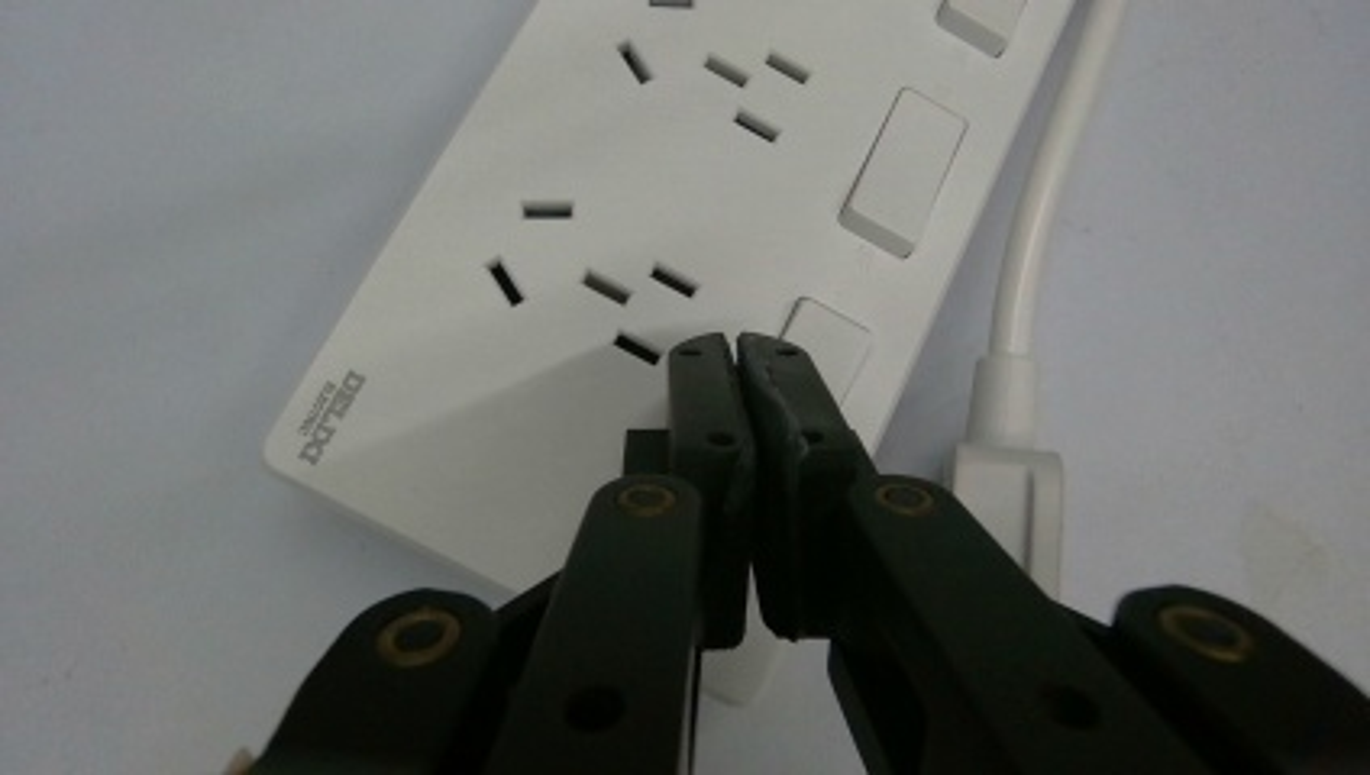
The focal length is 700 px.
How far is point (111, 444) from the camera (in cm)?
12.3
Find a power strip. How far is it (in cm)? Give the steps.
Position in the image: (715, 169)
Opposite edges: (464, 125), (912, 362)
Apparent span = sqrt((912 - 464)**2 + (362 - 125)**2) = 507 px
Physical span ~ 8.4 cm
Distance = focal length * physical span / apparent span = 700 * 8.4 / 507 = 11.6 cm
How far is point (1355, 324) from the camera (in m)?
0.159
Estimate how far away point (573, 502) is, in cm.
10.8
